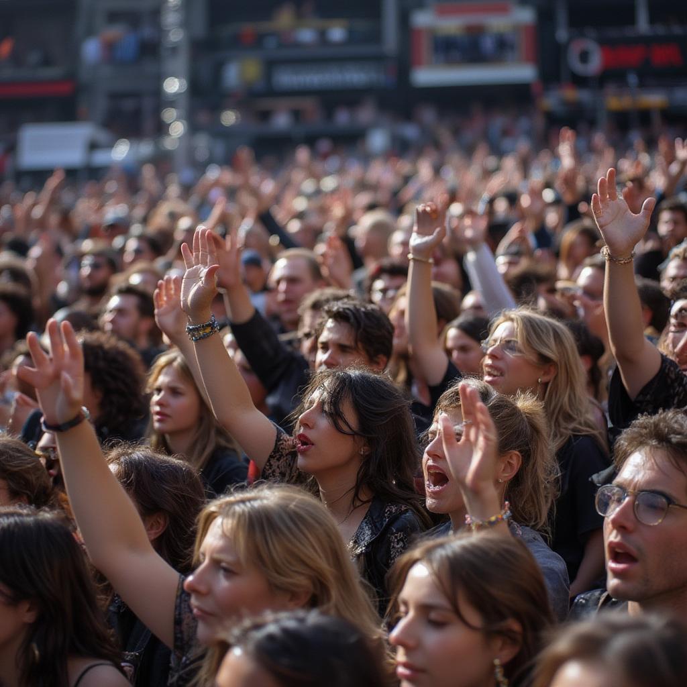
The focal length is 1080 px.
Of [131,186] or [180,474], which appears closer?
[180,474]

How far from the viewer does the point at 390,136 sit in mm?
30625

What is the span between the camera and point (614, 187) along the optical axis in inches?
148

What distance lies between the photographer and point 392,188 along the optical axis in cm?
1474

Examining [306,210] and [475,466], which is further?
[306,210]

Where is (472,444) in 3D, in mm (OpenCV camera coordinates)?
(312, 244, 2609)

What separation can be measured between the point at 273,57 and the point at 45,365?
32261mm

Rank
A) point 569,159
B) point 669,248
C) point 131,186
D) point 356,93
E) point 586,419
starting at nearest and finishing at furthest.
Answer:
point 586,419 < point 669,248 < point 569,159 < point 131,186 < point 356,93

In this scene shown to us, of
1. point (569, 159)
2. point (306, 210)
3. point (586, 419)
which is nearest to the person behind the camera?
point (586, 419)

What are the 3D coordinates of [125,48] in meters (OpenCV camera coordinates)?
(-7.40, -10.00, 36.59)

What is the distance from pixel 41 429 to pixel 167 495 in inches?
61.6

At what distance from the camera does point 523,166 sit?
13688 mm

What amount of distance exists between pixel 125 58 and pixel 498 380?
34.6 meters

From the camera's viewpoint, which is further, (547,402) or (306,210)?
(306,210)

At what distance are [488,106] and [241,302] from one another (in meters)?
30.6

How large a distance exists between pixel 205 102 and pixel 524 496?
31737 millimetres

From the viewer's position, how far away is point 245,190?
34.6 ft

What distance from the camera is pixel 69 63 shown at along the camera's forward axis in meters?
39.5

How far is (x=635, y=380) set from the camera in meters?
3.60

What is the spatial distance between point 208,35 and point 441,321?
32396 millimetres

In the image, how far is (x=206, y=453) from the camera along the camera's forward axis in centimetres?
446

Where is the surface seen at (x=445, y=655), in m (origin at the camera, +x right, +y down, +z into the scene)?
(0.21, 0.64, 2.22)

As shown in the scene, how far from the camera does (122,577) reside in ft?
8.67
